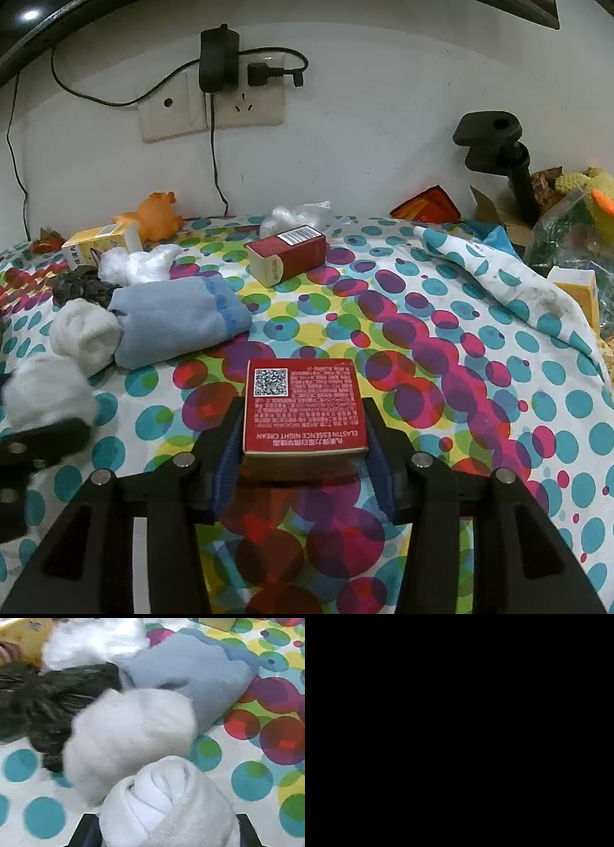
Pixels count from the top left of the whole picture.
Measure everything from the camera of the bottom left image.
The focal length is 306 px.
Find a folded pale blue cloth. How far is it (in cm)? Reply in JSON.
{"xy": [192, 674], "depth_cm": 16.0}
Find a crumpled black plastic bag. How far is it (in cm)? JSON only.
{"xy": [38, 709], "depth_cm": 15.6}
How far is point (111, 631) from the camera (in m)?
0.188
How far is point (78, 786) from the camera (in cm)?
14.5
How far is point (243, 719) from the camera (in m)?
0.190
